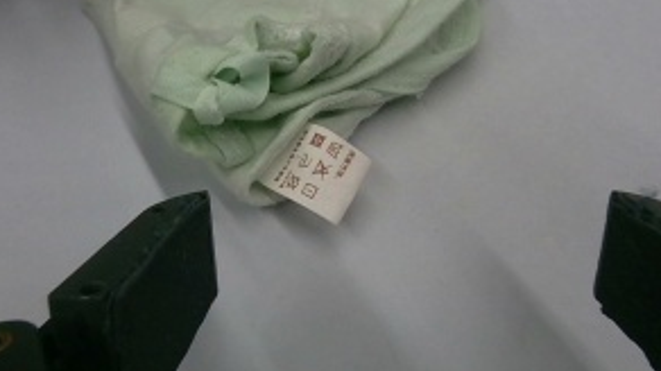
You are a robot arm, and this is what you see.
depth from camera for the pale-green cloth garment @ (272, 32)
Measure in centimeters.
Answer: 14 centimetres
